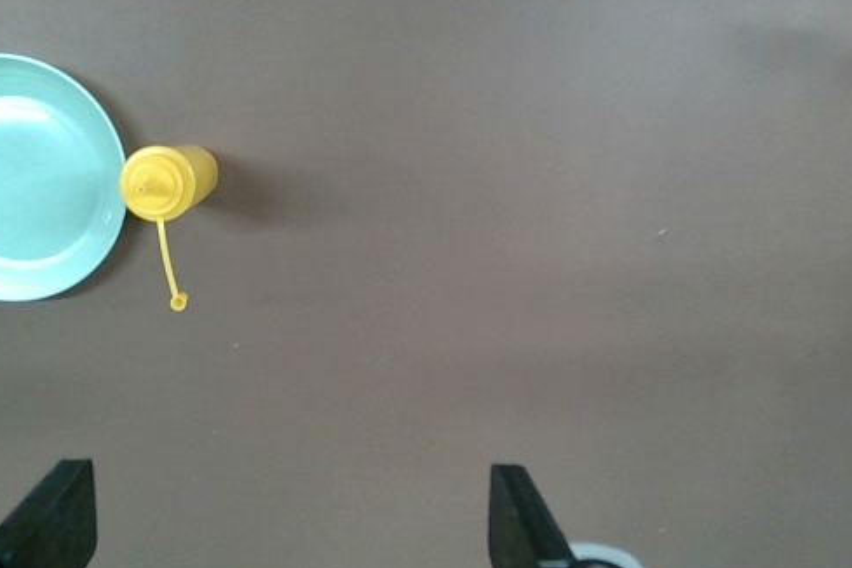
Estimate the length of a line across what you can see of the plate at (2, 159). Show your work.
Actual span ≈ 19.7 cm
Edge pixels: (2, 54), (2, 298)
Span in the image = 298 − 54 = 244 px
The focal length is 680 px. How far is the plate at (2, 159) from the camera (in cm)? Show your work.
Depth = focal length × actual span / span in the image = 680 × 19.7 / 244 = 54.9 cm
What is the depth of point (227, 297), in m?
0.581
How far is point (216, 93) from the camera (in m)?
0.554
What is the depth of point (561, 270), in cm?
58.1
